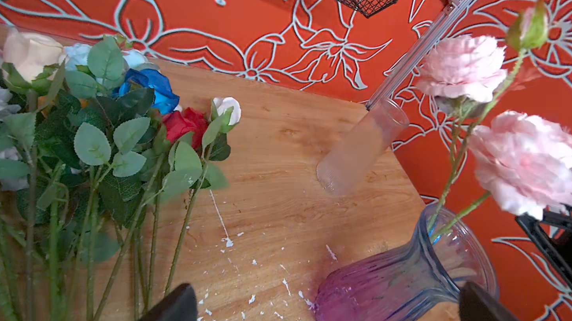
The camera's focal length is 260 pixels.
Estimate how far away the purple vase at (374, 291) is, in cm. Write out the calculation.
Actual span ~ 22.7 cm
Opposite edges: (316, 319), (479, 243)
Span in the image = sqrt((479 - 316)**2 + (319 - 243)**2) = 180 px
Depth = focal length * actual span / span in the image = 260 * 22.7 / 180 = 32.8 cm
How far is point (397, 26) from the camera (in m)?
0.742
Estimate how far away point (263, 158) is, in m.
0.505
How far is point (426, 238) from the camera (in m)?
0.251
